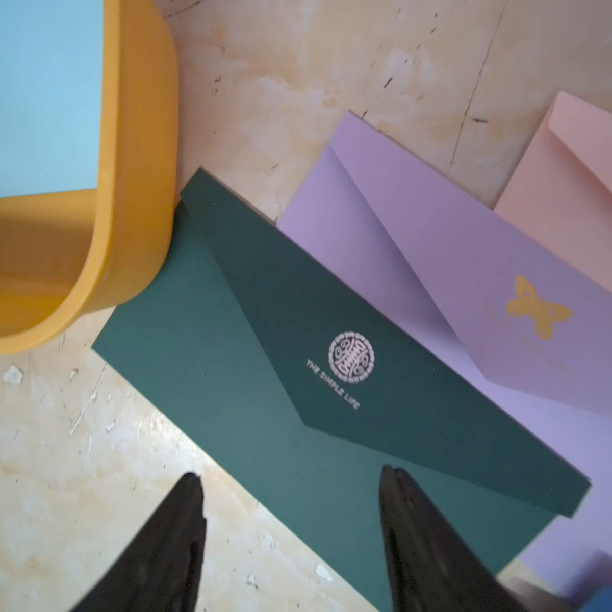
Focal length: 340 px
> Should I advise someone starting from the dark green envelope to search to the left in the image for the round white emblem?
No
> A tray lid slides in from the camera's right side. Which is hidden first: the round white emblem or the dark green envelope?
The round white emblem
